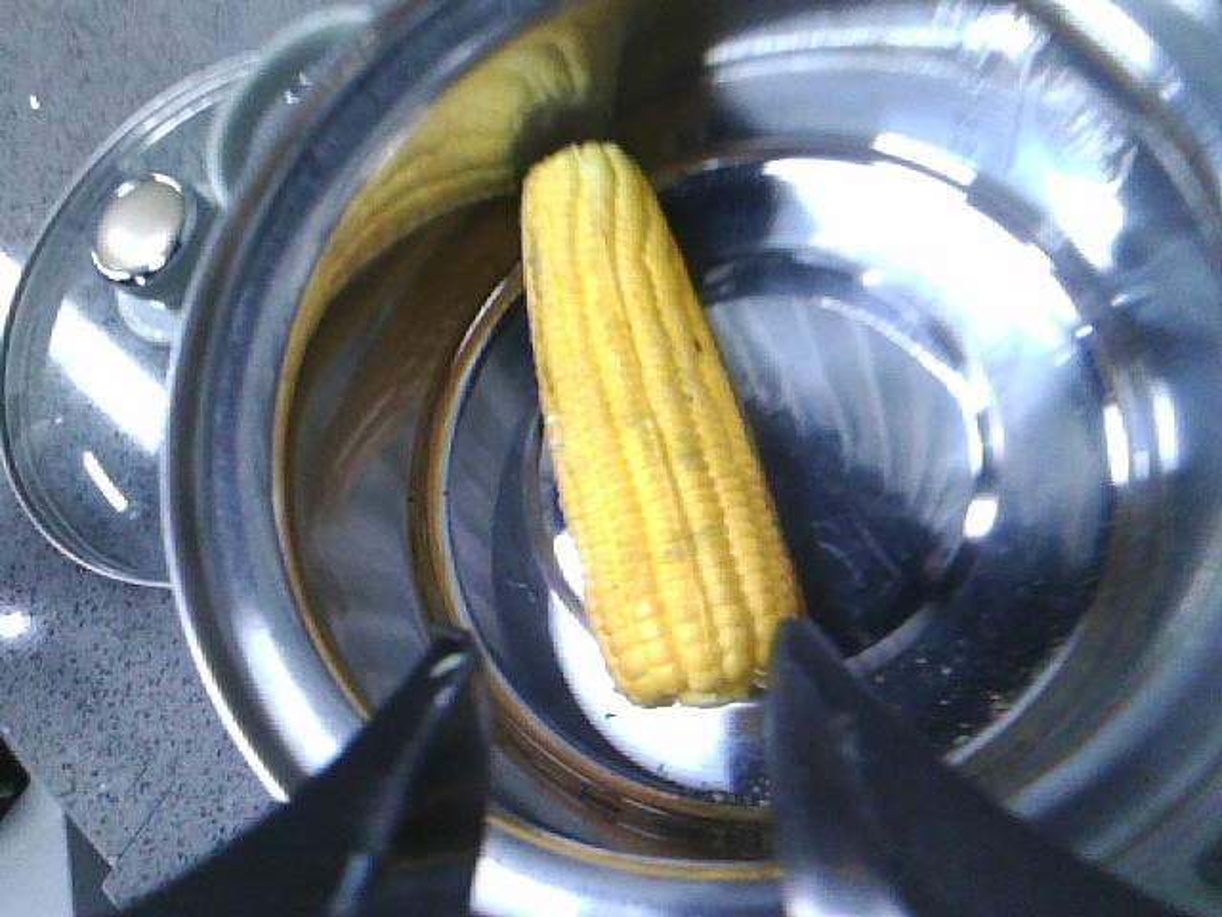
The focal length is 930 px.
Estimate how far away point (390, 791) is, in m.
0.078
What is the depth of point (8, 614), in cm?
37.7
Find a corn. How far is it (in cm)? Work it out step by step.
Pixel: (669, 507)
Opposite edges: (553, 454), (735, 397)
Span in pixels = sqrt((735 - 553)^2 + (454 - 397)^2) = 191 px
Physical span: about 4.6 cm
Depth = focal length * physical span / span in pixels = 930 * 4.6 / 191 = 22.4 cm
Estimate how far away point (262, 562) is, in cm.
20.3
